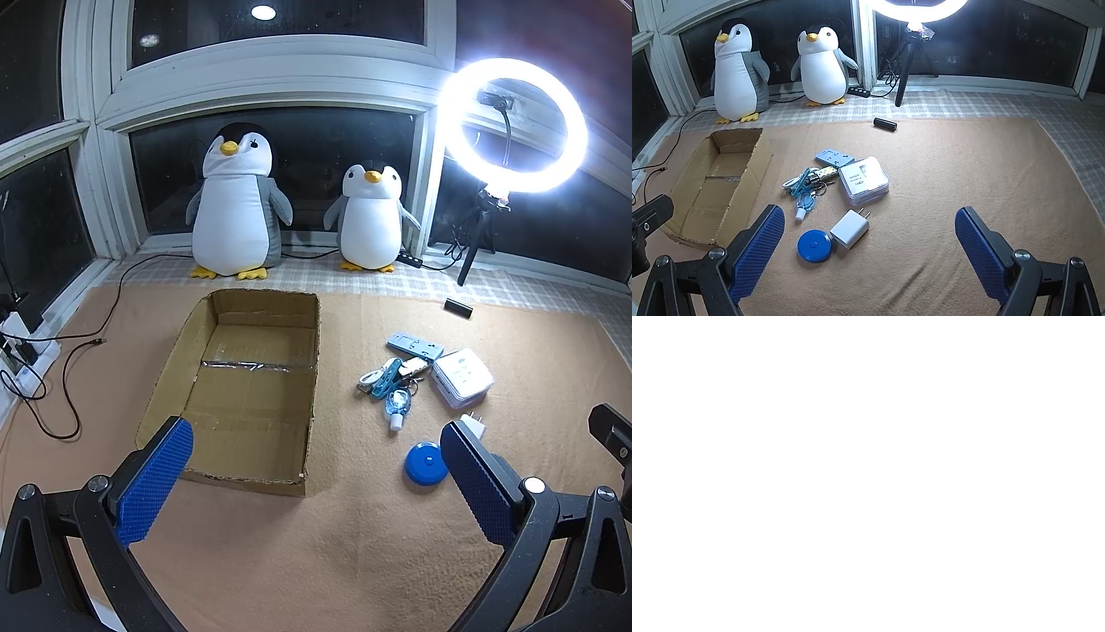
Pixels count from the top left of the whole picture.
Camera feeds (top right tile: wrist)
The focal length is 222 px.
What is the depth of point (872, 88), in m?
0.642
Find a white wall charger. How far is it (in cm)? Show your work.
Location: (849, 229)
Endpoints: (842, 216), (862, 235)
Size in the image = √((862 - 842)² + (235 - 216)²) = 28 px
Actual size ≈ 3.7 cm
Distance from the camera = focal length × actual size / size in the image = 222 × 3.7 / 28 = 29.3 cm
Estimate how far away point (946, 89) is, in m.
0.631
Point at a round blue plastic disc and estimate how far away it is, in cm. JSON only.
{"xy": [812, 246], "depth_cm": 28.1}
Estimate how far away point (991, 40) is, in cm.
55.6
